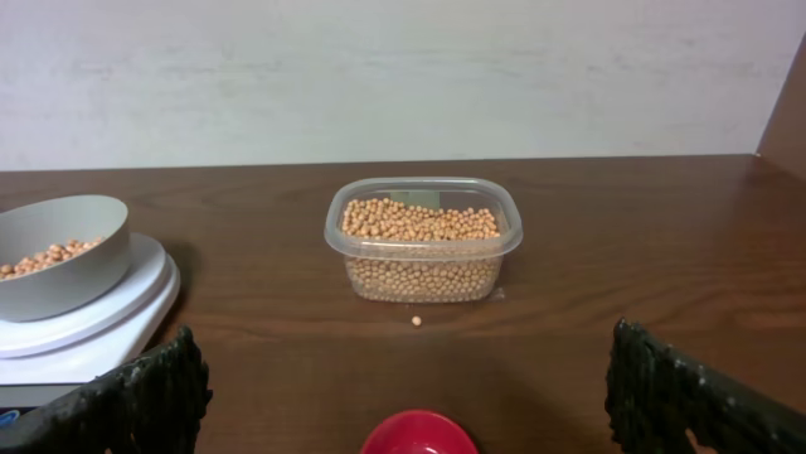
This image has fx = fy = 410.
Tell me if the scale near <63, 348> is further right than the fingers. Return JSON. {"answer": false}
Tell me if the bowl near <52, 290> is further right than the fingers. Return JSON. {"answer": false}
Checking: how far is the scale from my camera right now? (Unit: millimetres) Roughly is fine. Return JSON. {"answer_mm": 286}
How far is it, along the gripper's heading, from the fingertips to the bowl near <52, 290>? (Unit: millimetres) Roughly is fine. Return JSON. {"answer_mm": 154}
